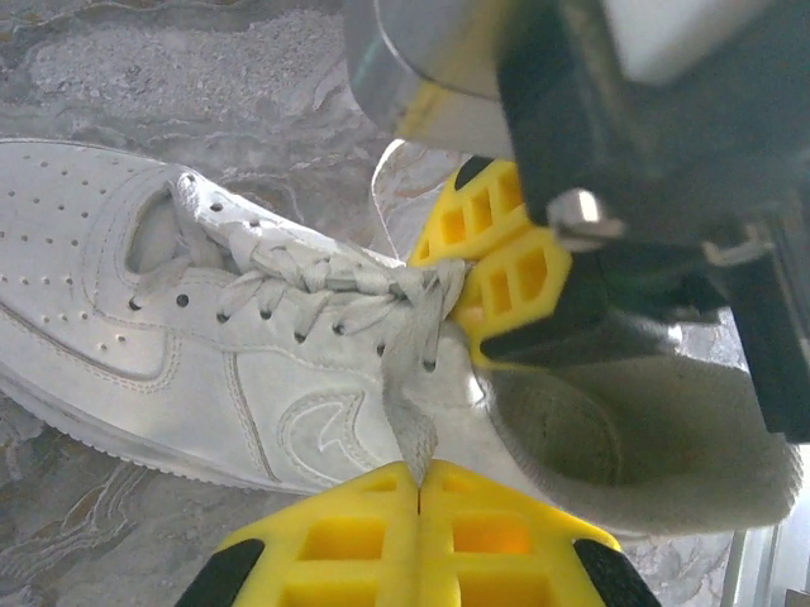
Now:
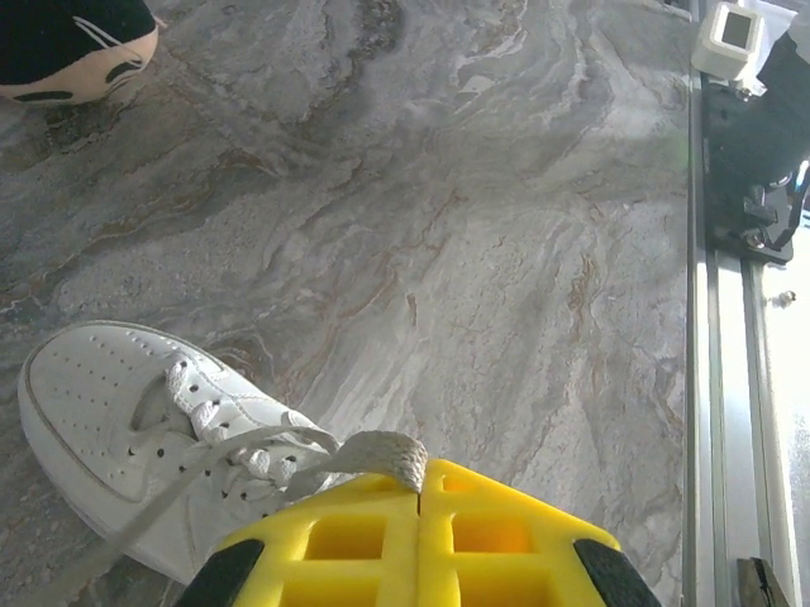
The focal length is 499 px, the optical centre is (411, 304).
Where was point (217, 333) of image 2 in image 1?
[238, 170]
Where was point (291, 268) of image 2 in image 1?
[348, 118]
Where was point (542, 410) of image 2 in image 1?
hidden
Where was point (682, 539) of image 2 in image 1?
[730, 553]
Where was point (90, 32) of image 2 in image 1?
out of view
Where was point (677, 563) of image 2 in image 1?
[720, 578]
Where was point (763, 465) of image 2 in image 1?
out of view
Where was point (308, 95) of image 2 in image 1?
out of view
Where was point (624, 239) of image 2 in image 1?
hidden
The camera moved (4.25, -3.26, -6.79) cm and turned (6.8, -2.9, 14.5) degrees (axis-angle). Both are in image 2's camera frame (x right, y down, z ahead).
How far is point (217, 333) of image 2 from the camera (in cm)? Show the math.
Same point in image 1: (238, 170)
Lens distortion: small
With the camera's turn undone = (238, 170) rotated by (-6.8, 2.9, -14.5) degrees = (249, 275)
Shift in y = 275 − 333 = -58 px
Pixels from centre = 275 − 304 = -29 px
Depth = (focal length × move down − pixels from centre × move ahead) / shift = (499 × (-3.26) − (-29) × (-6.79)) / (-58) = (-1626.74 − 196.91) / (-58) = -1823.65 / (-58) = 31.4 cm
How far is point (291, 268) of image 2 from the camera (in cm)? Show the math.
Same point in image 1: (348, 118)
Lens distortion: small
With the camera's turn undone = (348, 118) rotated by (-6.8, 2.9, -14.5) degrees = (340, 201)
Shift in y = 201 − 268 = -67 px
Pixels from centre = 201 − 304 = -103 px
Depth = (focal length × move down − pixels from centre × move ahead) / shift = (499 × (-3.26) − (-103) × (-6.79)) / (-67) = (-1626.74 − 699.37) / (-67) = -2326.11 / (-67) = 34.7 cm
